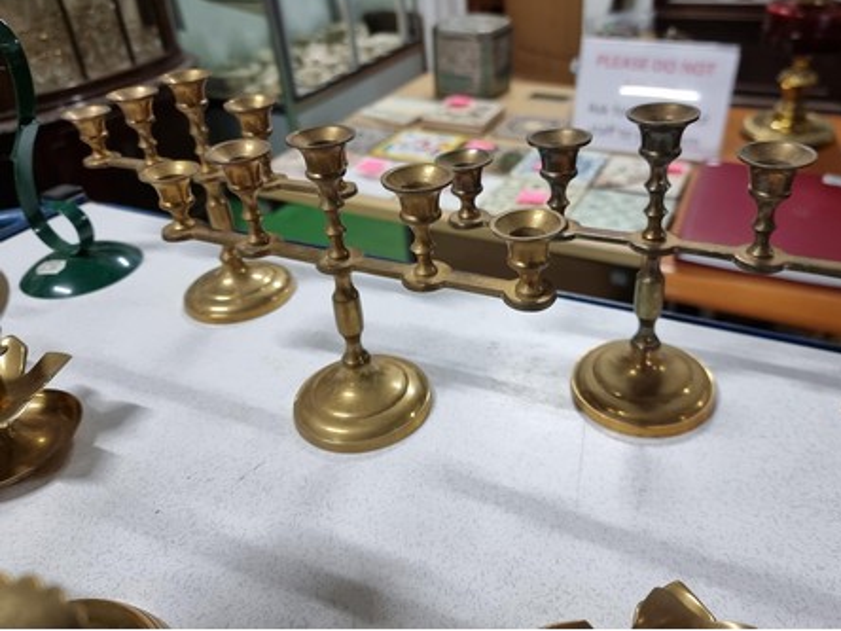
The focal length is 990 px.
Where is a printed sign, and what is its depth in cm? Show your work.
Location: (654, 84)
Edges: (576, 88), (732, 91)
Span in pixels = √((732 − 576)² + (91 − 88)²) = 156 px
Real span ≈ 21.5 cm
Depth = focal length × real span / span in pixels = 990 × 21.5 / 156 = 136.4 cm
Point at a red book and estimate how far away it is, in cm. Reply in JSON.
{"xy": [796, 218], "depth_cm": 119.3}
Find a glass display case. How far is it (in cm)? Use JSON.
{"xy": [294, 6], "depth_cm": 239.9}
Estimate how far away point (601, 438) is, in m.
0.93
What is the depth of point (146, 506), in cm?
88.7
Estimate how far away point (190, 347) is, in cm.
105.4
